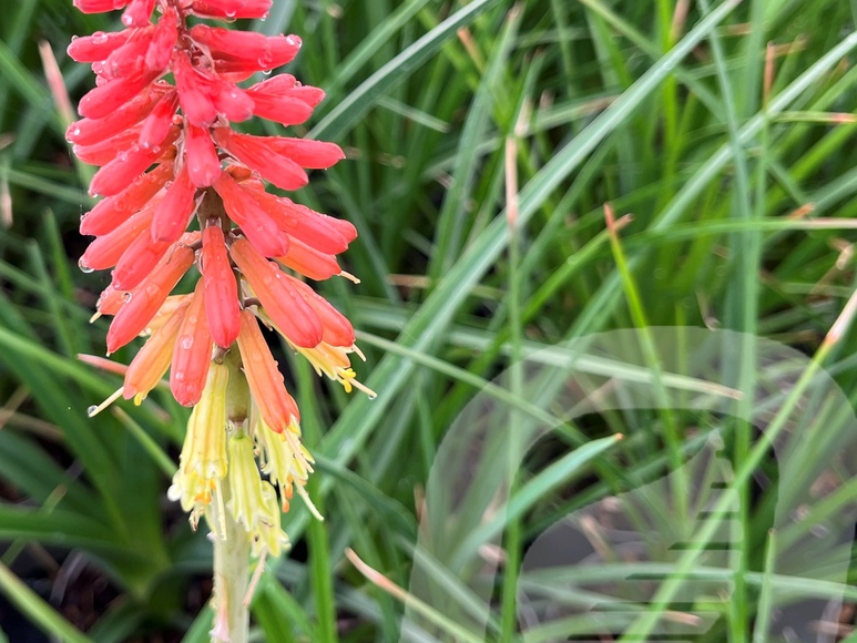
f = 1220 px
Prompt: Find the depth of the tubular red floret at (149, 296). Use a full sentence.
Response: In camera coordinates, the tubular red floret at (149, 296) has a depth of 8.5 inches.

Prompt: What's the distance to the flower spike from the camera position? Tell me briefly.
Response: The flower spike is at a depth of 8.6 inches.

Prompt: Checking: how far is the flower spike at (203, 204) from the tubular red floret at (149, 296)? Use a full sentence.
Response: A straight line from the flower spike at (203, 204) to the tubular red floret at (149, 296) would be 0.8 inches long.

